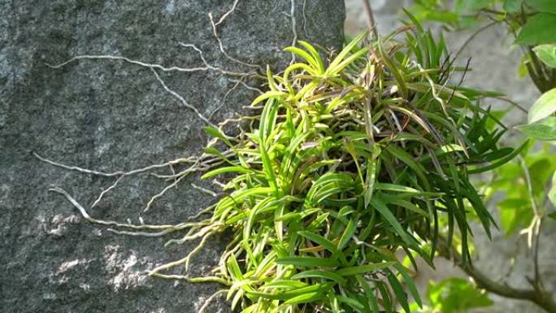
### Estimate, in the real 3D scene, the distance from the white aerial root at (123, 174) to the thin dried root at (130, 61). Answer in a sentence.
The straight-line distance between the white aerial root at (123, 174) and the thin dried root at (130, 61) is 96 millimeters.

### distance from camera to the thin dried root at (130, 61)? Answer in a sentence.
From where the picture was taken, the thin dried root at (130, 61) is about 989 millimeters away.

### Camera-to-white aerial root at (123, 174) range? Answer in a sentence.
From where the picture was taken, the white aerial root at (123, 174) is about 968 millimeters away.

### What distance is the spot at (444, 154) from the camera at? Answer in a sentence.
The spot at (444, 154) lies at roughly 947 millimeters from the camera.

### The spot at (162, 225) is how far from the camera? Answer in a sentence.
The distance from the camera to the spot at (162, 225) is 965 millimeters.

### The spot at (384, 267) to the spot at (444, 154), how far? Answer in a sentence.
From the spot at (384, 267) to the spot at (444, 154) it is 108 millimeters.

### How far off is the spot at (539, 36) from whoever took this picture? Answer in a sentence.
From the viewpoint of this photo, the spot at (539, 36) is 1000 millimeters away.

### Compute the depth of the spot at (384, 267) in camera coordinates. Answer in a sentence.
From where the picture was taken, the spot at (384, 267) is about 909 millimeters away.

